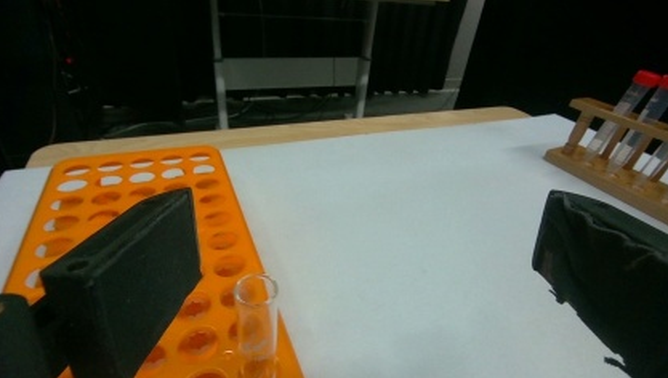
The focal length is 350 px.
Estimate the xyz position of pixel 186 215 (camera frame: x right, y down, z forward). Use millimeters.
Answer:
(-35, 6, 82)

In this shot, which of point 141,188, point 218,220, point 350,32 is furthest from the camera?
point 350,32

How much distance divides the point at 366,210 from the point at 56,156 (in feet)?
1.19

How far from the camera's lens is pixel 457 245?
0.31 m

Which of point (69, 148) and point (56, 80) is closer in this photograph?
point (69, 148)

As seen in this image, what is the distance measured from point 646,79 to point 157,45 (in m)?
1.59

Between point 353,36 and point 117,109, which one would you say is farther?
point 353,36

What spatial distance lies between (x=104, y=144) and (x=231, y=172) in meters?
0.19

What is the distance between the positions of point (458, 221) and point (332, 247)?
5.19 inches

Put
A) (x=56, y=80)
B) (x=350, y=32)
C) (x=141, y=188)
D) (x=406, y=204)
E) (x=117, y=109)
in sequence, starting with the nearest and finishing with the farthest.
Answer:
(x=141, y=188) < (x=406, y=204) < (x=56, y=80) < (x=117, y=109) < (x=350, y=32)

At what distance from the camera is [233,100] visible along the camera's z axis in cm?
213.1

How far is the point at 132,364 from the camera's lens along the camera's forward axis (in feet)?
0.21

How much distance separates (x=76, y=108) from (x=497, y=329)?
163.3cm

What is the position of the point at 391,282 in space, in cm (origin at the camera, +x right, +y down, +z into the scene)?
(4.4, 7.1, 26.5)

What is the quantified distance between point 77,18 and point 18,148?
29.67 inches

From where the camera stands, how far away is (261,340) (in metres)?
0.13

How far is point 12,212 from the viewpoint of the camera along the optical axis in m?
0.29

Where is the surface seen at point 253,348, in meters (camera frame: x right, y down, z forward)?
(-0.031, 0.063, 0.136)

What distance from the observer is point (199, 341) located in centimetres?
16.2

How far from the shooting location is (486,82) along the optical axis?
4.764 feet

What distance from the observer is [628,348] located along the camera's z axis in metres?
0.07

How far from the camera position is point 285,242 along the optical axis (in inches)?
11.39

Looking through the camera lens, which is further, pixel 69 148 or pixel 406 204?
pixel 69 148
